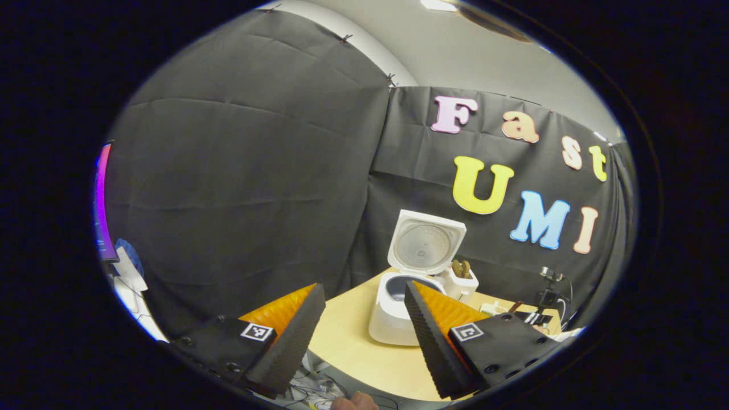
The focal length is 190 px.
(1) Compute the depth of the open rice cooker at (393, 319) in camera coordinates. Round it. Spell it out.
Solution: Thirty-eight centimetres.
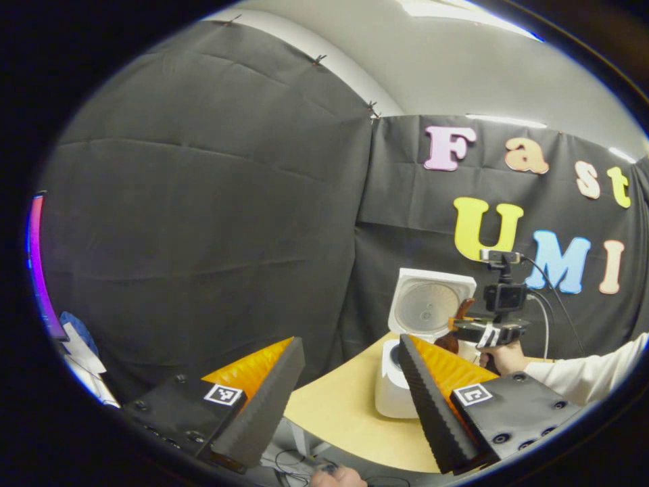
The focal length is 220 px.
(2) Compute the depth of the cooker lid at (435, 304) in camera coordinates. Round it. Spell it out.
Solution: Sixty-one centimetres.
